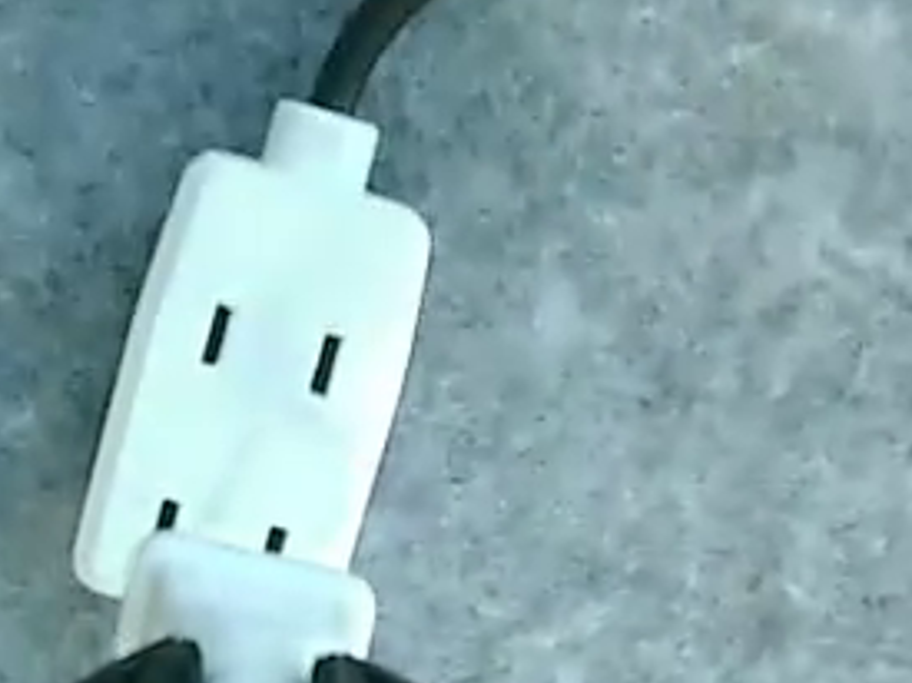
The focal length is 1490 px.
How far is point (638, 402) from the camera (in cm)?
18.4
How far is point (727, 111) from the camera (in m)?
0.179
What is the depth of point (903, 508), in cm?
18.7
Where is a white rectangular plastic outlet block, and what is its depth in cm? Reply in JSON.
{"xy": [266, 356], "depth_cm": 16.5}
